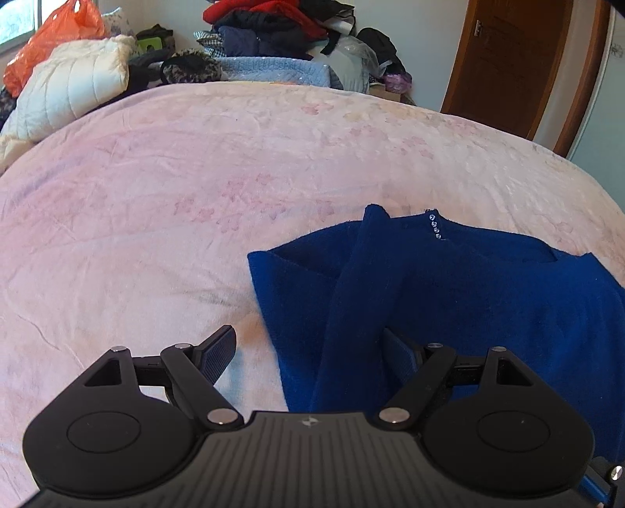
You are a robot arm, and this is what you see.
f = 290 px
- Where in the image can you see the wooden door? Not visible? Then just say 'unknown'.
= x=512, y=58
- Do you see a pink bedspread anywhere?
= yes
- I'm wondering how far the spot at x=174, y=77 is from the spot at x=405, y=160. (in centimeters)
= 54.5
- Point to a small dark blue knit garment, then give the depth in centimeters. Not visible? Then just say 'unknown'.
= x=449, y=296, 18.5 centimetres
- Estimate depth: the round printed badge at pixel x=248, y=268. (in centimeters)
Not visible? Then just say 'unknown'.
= unknown
